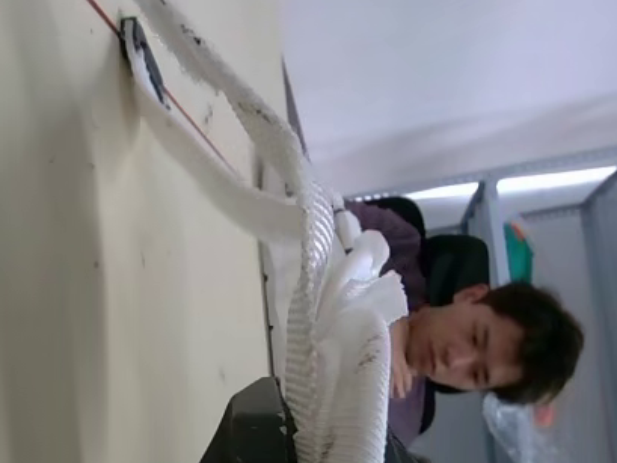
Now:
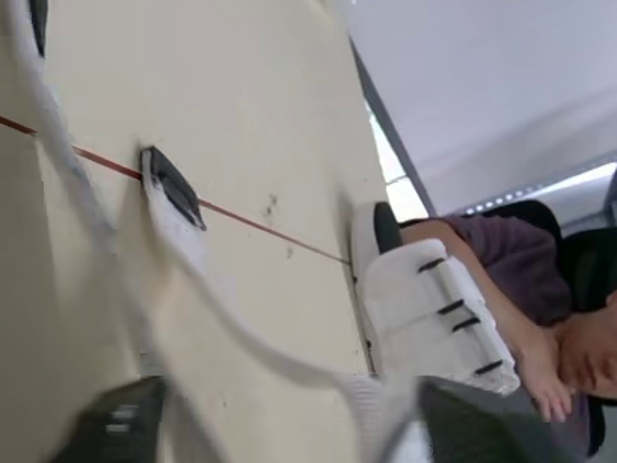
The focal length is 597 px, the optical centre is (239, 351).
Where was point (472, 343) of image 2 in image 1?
hidden
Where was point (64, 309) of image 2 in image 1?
[63, 121]
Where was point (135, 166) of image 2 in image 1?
[118, 28]
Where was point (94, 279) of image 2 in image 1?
[85, 107]
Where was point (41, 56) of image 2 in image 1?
out of view
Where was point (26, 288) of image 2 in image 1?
[38, 88]
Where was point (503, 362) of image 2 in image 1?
hidden
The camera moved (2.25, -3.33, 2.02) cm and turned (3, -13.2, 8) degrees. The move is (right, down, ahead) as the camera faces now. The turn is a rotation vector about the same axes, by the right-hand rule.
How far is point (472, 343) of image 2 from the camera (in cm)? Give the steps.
Same point in image 1: hidden, so can't triangulate
Depth ≈ 34.4 cm
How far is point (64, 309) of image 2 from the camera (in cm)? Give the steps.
Same point in image 1: (63, 121)
Lens distortion: small
Without the rotation = (63, 121) rotated by (-3, 13.2, -8) degrees = (181, 181)
Disparity in y = 181 - 309 = -128 px
Pixels from centre = 181 - 351 = -170 px
Depth = (focal length · move down - pixels from centre · move ahead) / disparity = (597 · (-3.33) - (-170) · 2.02) / (-128) = (-1988.01 - (-343.4)) / (-128) = -1644.61 / (-128) = 12.8 cm
